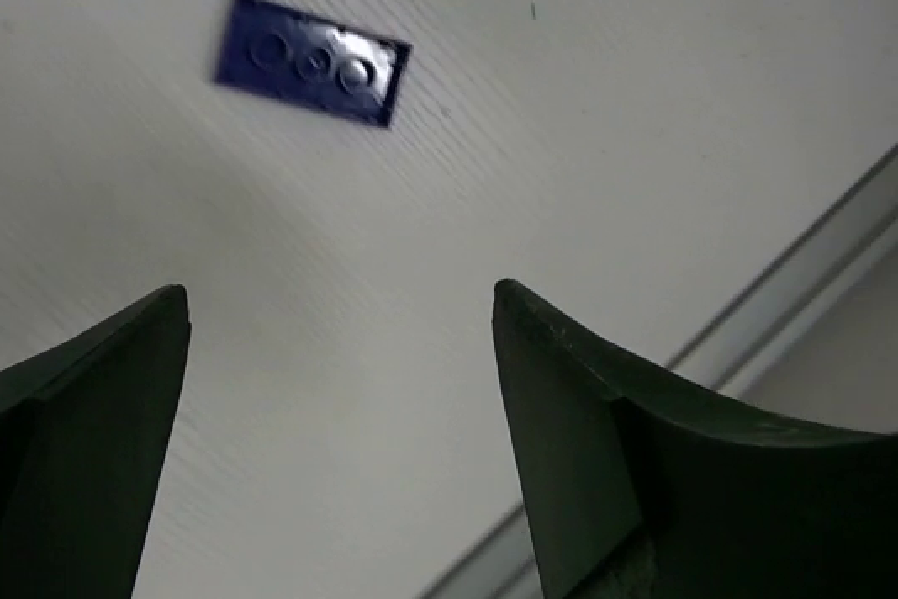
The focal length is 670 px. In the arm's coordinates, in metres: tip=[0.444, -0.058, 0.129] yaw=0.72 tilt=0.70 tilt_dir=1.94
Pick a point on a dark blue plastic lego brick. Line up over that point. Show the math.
Dark blue plastic lego brick: at (290, 56)
Going straight down, the gripper lands at: (272, 206)
Gap right in the picture ≈ 0.007 m
Gap up in the picture ≈ 0.054 m
Picture right, in the arm's axes = (cos(yaw), sin(yaw)) = (cos(0.72), sin(0.72)) = (0.752, 0.659)
Picture up, in the arm's axes = (-sin(yaw), cos(yaw)) = (-0.659, 0.752)
Move = gap right · picture right + gap up · picture up = 0.007 · (0.752, 0.659) + 0.054 · (-0.659, 0.752) = (-0.030, 0.045) m
Goal = tip + move = (0.444, -0.058) + (-0.030, 0.045) = (0.414, -0.013) m
Distance to move = √((-0.030)² + 0.045²) = 0.054 m
Lined up already (within 0.02 m)? 0.054 ≥ 0.02, so no
